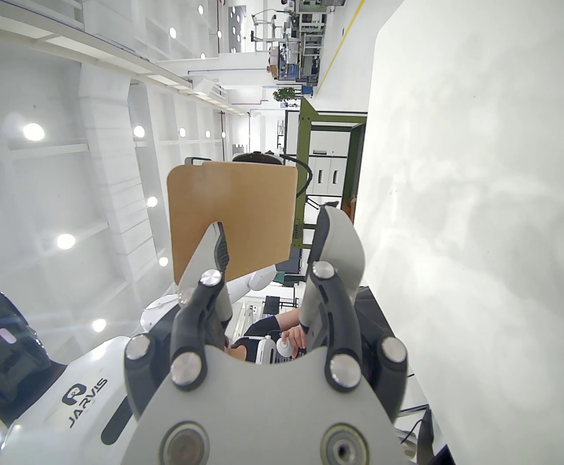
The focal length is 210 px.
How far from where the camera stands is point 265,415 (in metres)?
0.048

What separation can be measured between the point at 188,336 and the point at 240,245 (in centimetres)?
9.4

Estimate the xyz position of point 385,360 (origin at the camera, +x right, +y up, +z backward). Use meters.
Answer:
(0.033, -0.044, -0.063)

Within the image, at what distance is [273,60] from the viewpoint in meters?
3.294

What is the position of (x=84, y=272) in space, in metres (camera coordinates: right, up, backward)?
(-3.258, -0.882, -3.317)

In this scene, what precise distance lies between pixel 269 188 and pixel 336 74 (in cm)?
274.2

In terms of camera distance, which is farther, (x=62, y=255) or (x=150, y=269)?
(x=150, y=269)

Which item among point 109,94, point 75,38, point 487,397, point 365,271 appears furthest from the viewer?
point 109,94

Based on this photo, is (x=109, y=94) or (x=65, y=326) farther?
(x=109, y=94)

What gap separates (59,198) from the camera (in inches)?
117.45

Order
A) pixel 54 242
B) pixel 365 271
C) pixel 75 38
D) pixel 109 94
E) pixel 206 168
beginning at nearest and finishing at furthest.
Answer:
pixel 206 168 < pixel 365 271 < pixel 75 38 < pixel 54 242 < pixel 109 94

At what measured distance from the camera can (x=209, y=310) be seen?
0.074 meters

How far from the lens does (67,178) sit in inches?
120.93

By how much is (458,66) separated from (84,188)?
4.652 metres

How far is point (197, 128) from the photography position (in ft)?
16.917

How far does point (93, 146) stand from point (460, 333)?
4.715 metres

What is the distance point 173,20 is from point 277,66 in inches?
94.81

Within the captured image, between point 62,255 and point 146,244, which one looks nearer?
point 62,255

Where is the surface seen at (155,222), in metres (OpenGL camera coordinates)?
(-2.662, -0.032, -4.451)

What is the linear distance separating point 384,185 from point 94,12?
433.0 centimetres

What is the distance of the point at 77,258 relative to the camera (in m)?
3.217

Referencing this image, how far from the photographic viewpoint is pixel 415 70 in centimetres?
31.5

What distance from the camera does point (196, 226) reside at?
0.133m
